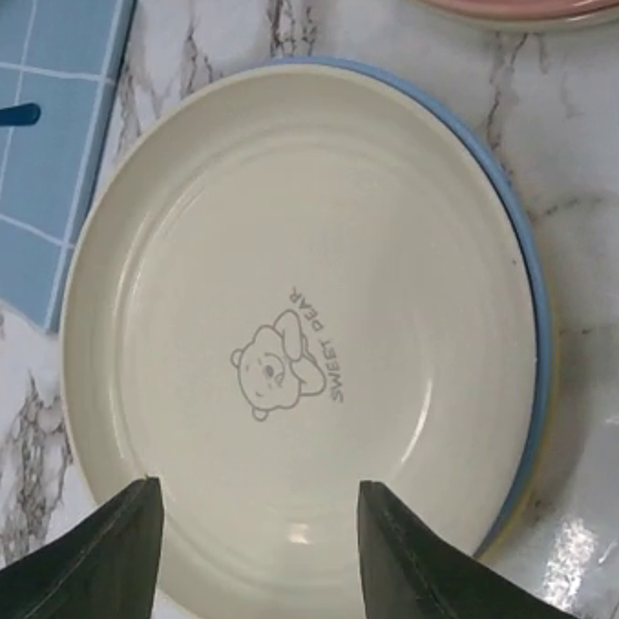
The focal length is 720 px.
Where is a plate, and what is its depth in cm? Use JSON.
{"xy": [298, 316], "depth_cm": 26.7}
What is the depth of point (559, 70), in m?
0.23
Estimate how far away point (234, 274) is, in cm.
27.8
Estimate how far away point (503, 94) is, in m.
0.24
